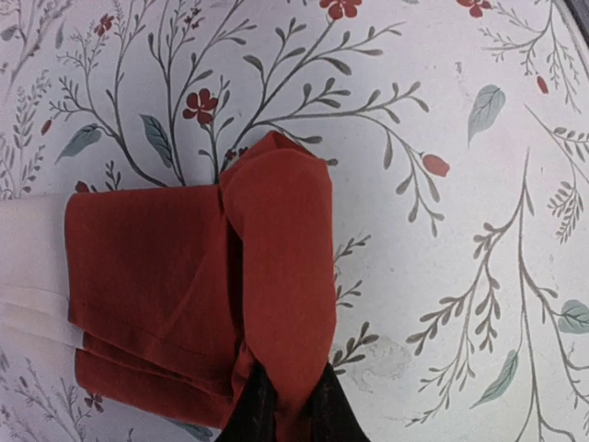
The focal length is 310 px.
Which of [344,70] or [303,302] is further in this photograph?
[344,70]

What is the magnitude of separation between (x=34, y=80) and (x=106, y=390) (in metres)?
0.175

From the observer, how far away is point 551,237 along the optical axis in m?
0.096

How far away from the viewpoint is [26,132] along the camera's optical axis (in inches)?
5.06

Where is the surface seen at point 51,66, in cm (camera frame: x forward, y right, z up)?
(12.9, -13.8, 8.6)

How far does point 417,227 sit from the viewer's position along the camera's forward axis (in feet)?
0.338

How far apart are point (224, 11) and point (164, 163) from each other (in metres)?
0.073

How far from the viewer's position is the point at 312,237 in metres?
0.080

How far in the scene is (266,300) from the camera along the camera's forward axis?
78 mm

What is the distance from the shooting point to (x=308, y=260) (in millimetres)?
80

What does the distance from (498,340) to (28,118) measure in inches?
10.00

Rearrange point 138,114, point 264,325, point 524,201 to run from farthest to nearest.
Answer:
point 138,114, point 524,201, point 264,325

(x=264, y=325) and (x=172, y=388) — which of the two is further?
(x=172, y=388)

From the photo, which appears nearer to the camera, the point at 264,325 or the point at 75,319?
the point at 264,325

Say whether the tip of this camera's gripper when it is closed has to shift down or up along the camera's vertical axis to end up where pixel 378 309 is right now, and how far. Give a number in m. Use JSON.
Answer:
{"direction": "up", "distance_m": 0.019}

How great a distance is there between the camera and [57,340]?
0.116 meters

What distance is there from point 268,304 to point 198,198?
0.148ft

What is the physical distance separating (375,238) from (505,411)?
9.7cm

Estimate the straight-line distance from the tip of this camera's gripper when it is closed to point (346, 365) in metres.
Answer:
0.022

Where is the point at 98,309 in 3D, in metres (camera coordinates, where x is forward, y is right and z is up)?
(0.109, -0.080, -0.039)

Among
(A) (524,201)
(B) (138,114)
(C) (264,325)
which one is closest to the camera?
(C) (264,325)

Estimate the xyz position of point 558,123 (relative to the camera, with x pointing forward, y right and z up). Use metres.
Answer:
(0.097, 0.114, 0.040)

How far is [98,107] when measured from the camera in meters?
0.122

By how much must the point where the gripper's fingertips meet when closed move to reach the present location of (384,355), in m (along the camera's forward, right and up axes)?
(0.008, 0.033, 0.002)

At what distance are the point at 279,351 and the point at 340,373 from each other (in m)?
0.040

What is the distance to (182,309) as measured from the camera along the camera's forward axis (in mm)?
102

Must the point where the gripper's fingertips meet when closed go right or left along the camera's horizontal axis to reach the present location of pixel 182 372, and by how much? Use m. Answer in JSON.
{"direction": "left", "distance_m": 0.041}
